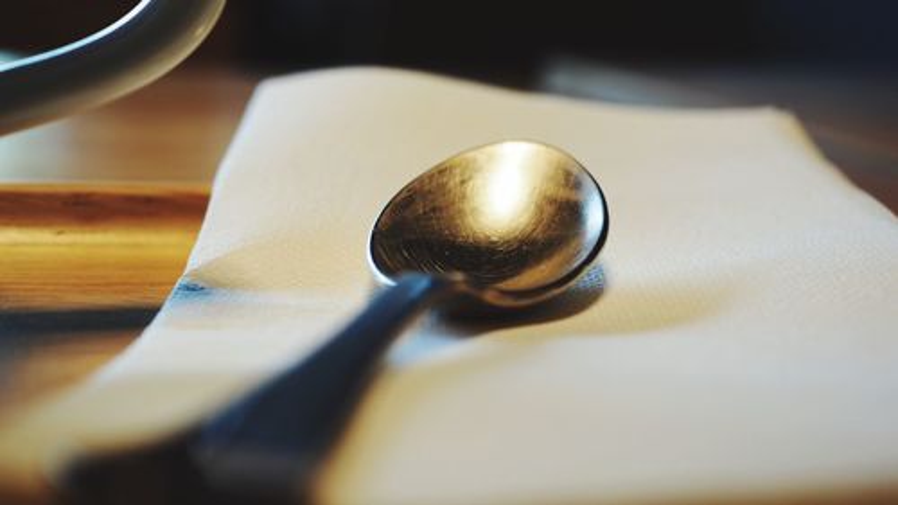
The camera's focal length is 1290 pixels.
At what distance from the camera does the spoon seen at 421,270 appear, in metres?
0.183

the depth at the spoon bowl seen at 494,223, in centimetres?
19.1

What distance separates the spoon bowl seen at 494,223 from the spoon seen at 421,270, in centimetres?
1.5

